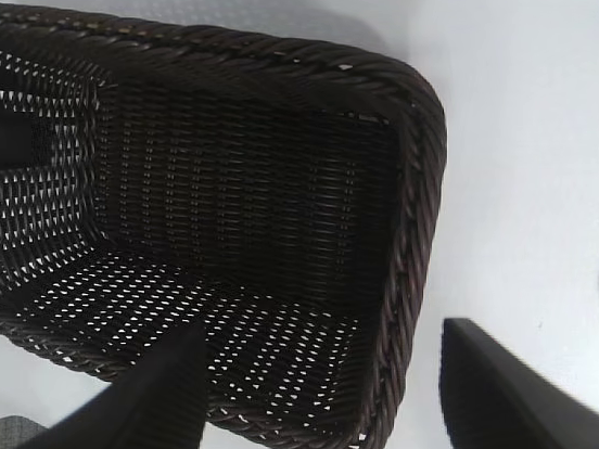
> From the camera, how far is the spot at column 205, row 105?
13.7in or so.
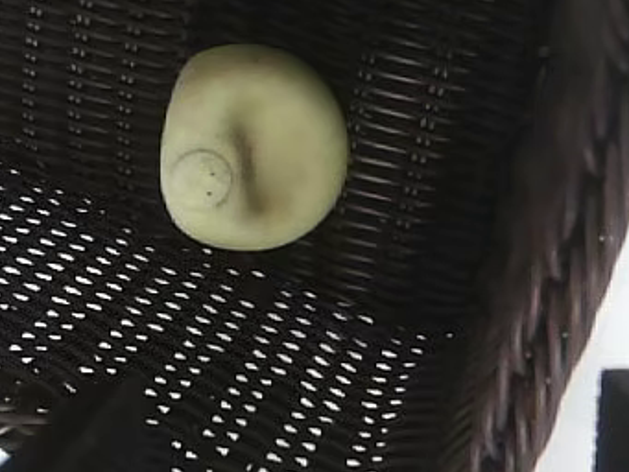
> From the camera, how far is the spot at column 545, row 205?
7.4in or so.
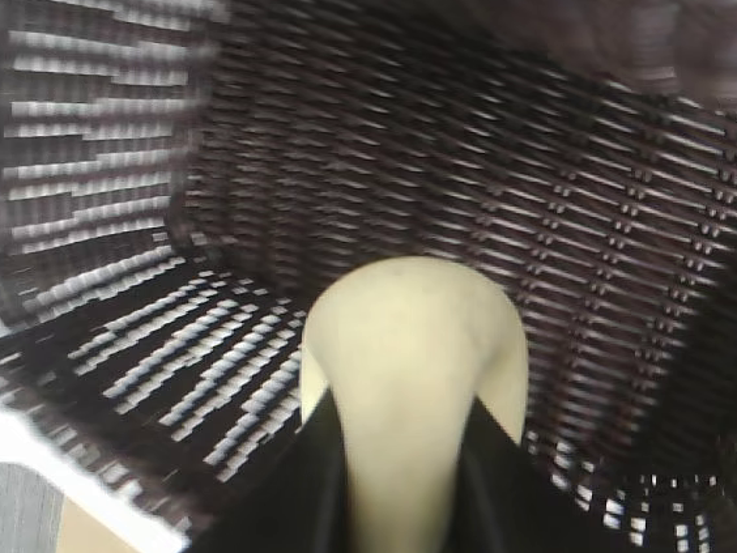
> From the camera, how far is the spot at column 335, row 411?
4.1in or so.
